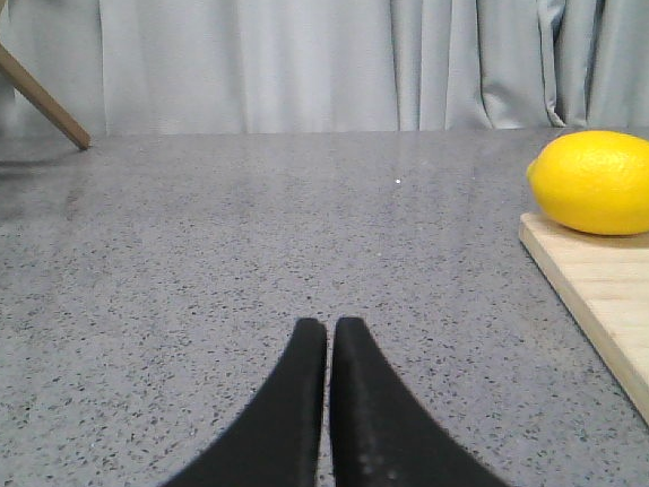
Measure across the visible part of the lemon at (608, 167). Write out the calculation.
Actual span ≈ 6.3 cm
Endpoints: (608, 131), (608, 235)
Span in pixels = 235 - 131 = 104 px
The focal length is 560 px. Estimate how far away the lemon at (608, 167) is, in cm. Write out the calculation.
Depth = focal length × actual span / span in pixels = 560 × 6.3 / 104 = 33.9 cm
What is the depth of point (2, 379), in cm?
26.6
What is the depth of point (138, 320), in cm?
31.0
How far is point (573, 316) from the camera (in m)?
0.296
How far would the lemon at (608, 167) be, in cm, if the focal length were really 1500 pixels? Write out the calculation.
Depth = focal length × actual span / span in pixels = 1500 × 6.3 / 104 = 90.9 cm
